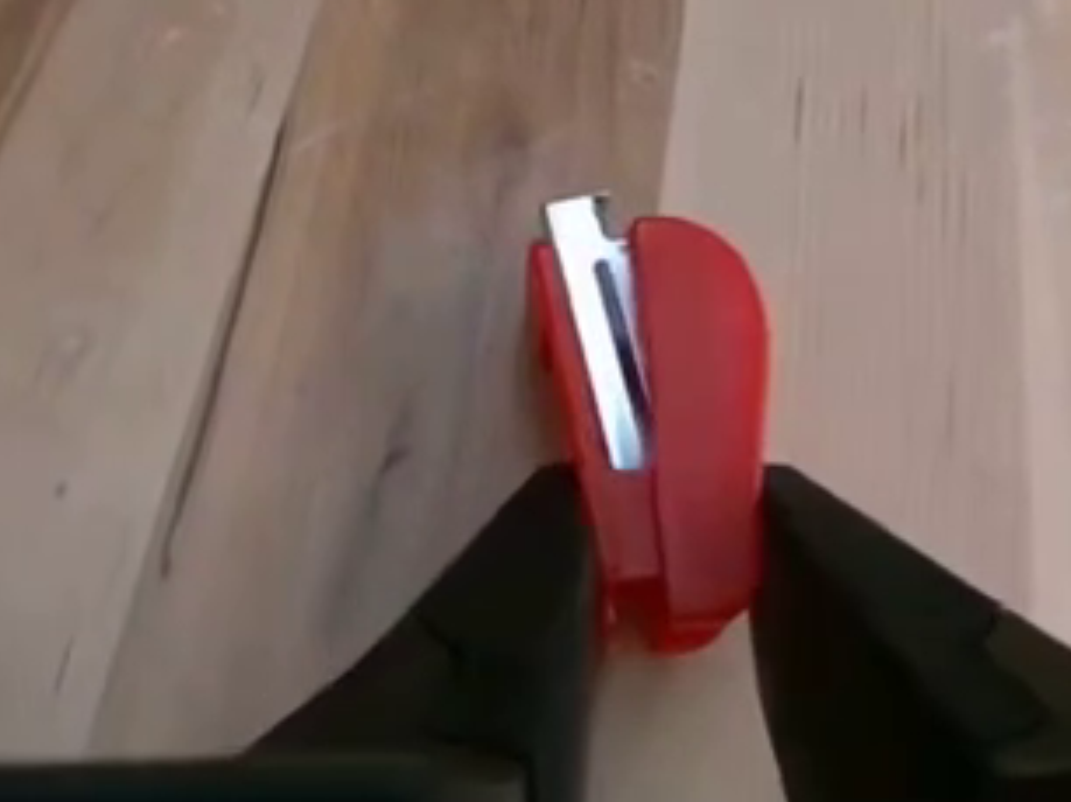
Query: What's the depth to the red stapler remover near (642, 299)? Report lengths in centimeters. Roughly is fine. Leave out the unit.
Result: 11
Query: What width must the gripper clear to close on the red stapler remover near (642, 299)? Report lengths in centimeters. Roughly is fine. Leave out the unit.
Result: 2
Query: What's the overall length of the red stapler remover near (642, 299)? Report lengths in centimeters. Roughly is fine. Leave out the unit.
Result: 4
